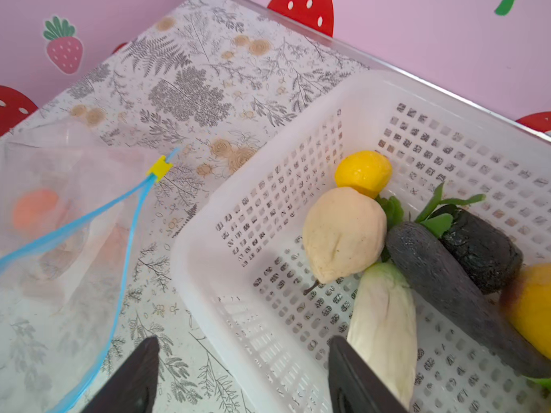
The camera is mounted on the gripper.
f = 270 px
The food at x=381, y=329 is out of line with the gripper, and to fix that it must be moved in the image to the left.
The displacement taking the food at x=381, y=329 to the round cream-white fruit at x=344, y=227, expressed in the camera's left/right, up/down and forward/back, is 0.9 in left, 3.0 in up and 0.7 in forward.
